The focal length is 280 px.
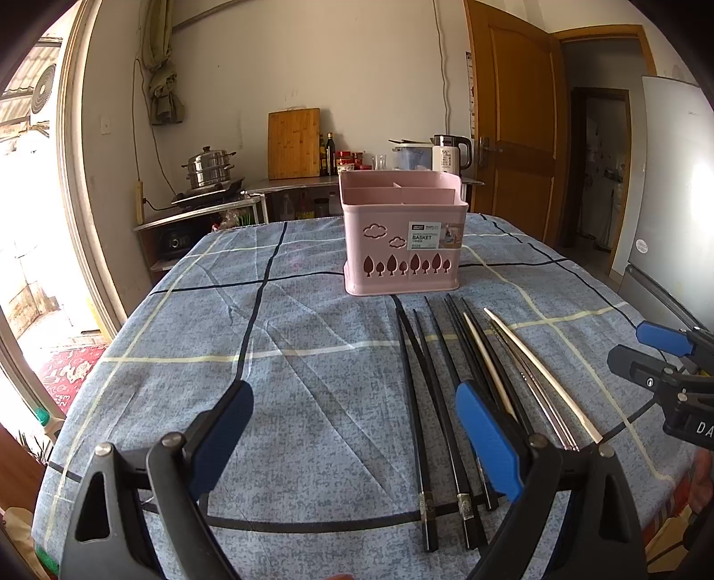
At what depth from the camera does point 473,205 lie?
54.86 inches

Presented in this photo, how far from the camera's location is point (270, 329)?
27.5 cm

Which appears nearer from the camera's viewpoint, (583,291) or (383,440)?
(383,440)

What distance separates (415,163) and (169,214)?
4.490 feet

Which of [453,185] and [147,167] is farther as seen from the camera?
[147,167]

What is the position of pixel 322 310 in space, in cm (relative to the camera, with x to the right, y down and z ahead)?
(-3.4, 0.4, 29.9)

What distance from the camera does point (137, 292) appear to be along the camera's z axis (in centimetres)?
111.7

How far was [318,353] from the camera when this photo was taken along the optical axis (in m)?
0.245

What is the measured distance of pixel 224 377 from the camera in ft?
0.725

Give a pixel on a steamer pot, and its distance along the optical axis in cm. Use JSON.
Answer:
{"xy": [209, 167], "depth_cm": 113.9}

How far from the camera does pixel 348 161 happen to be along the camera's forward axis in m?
1.455

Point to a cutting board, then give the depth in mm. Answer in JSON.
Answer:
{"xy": [293, 143], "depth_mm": 1369}

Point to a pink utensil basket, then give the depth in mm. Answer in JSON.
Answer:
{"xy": [404, 237], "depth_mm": 300}

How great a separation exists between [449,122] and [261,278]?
1.743 m

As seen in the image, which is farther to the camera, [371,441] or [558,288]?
[558,288]

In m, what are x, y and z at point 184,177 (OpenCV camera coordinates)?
(-1.090, -0.834, 1.386)

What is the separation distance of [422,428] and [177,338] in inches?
10.59

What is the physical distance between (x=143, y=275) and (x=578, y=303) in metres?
1.706

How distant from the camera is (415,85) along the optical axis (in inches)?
50.30

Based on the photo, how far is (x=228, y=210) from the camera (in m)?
1.220
